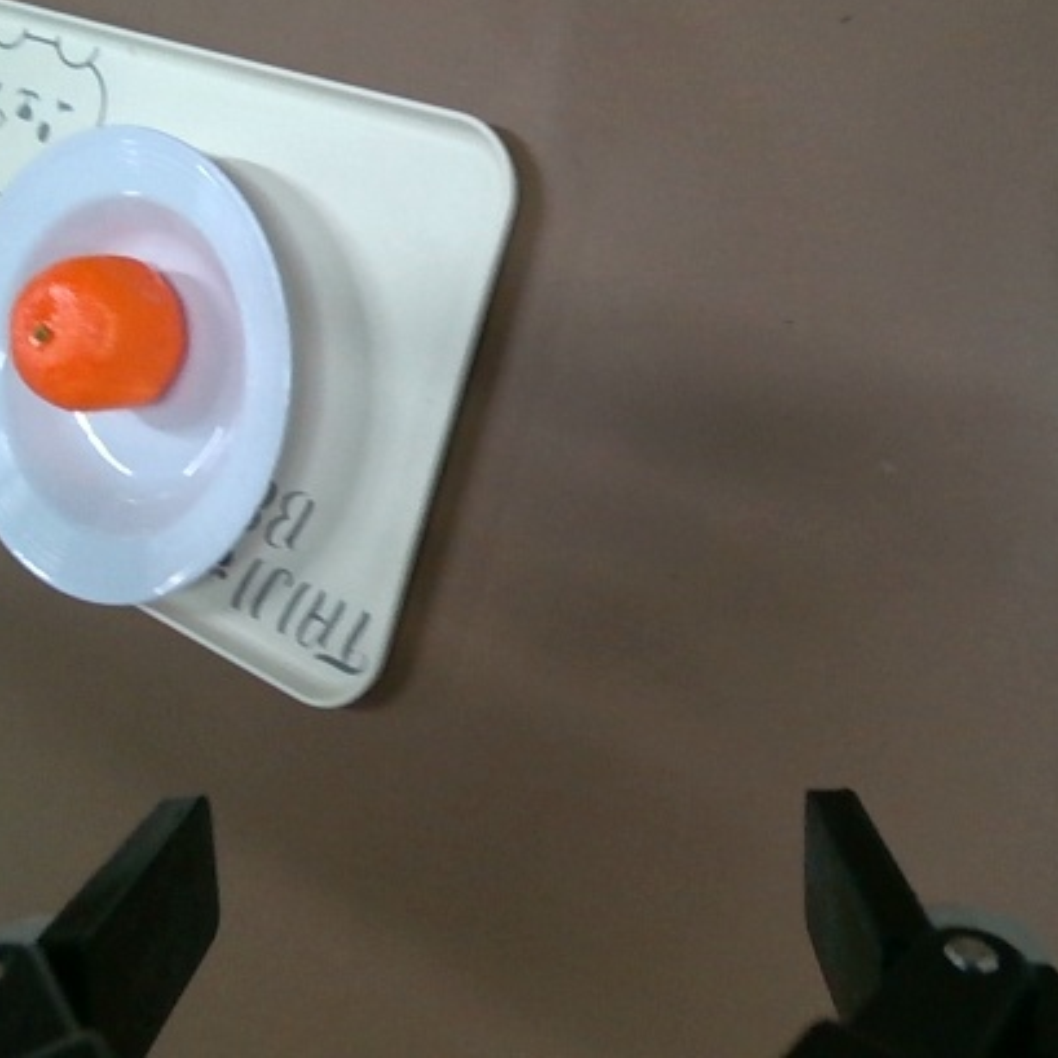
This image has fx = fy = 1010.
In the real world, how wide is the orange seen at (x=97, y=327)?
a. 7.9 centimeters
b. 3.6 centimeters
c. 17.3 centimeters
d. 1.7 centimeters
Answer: a
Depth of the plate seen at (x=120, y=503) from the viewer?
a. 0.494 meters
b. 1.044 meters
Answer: a
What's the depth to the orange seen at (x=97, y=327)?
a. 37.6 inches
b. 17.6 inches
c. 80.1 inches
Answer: b
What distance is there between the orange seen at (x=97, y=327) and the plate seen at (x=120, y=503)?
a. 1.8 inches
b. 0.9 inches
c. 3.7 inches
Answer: c
